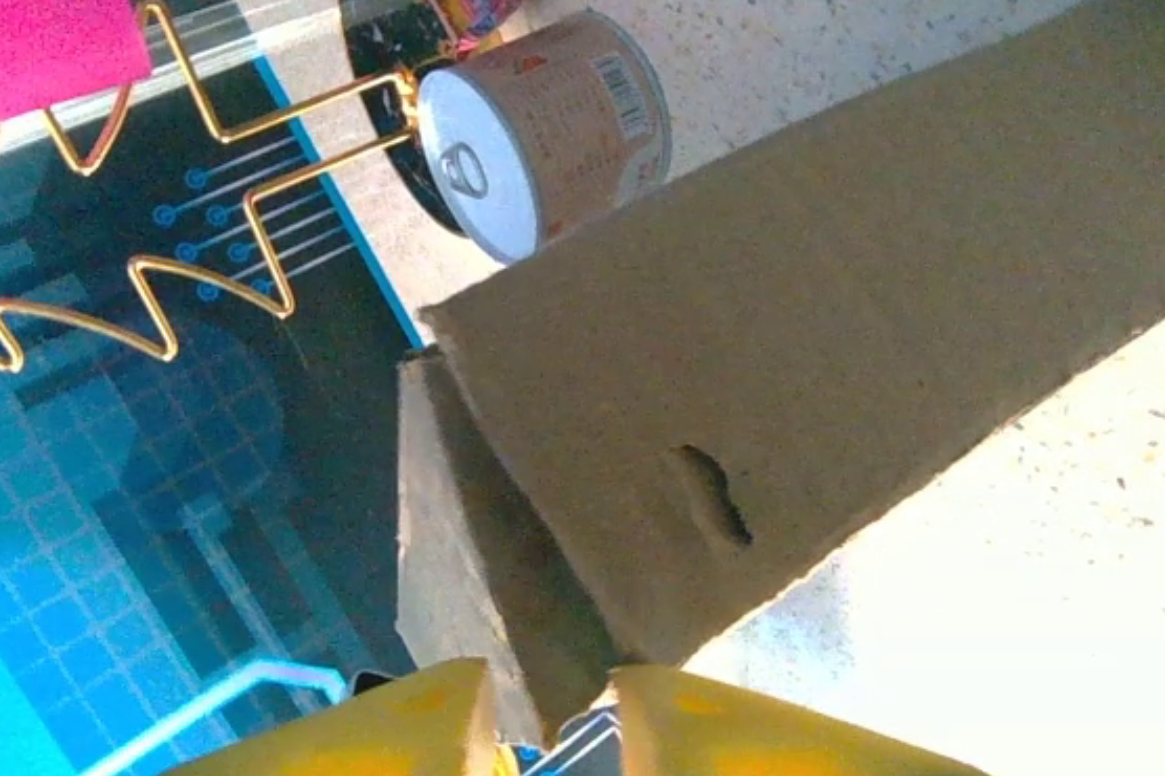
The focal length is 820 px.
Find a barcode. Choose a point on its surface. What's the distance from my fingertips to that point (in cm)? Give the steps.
Where the fingertips would meet: at (562, 699), depth ≈ 9.3 cm
Barcode: at (614, 80), depth ≈ 28.0 cm
Ahead = object depth - fingertip depth = 28.0 - 9.3 = 18.7 cm
Right of the fingertips ≈ 2.1 cm
Down from the fingertips ≈ -14.2 cm
Distance = √(ahead² + right² + down²) = √(18.7² + 2.1² + (-14.2)²) = 23.6 cm
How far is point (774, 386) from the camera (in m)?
0.106
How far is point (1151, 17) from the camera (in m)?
0.147
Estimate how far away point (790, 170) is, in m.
0.117
